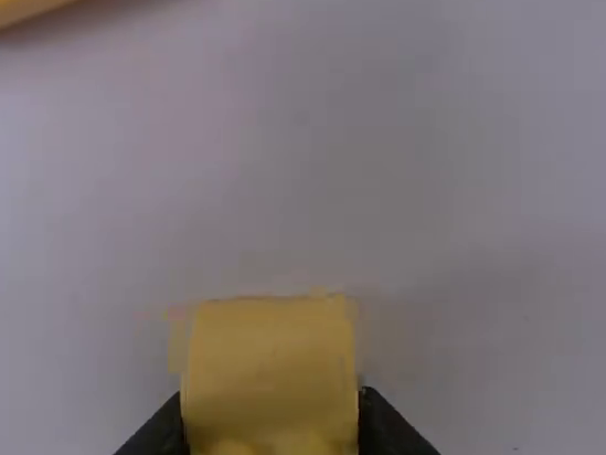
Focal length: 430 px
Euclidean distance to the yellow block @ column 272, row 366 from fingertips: 2.5 cm
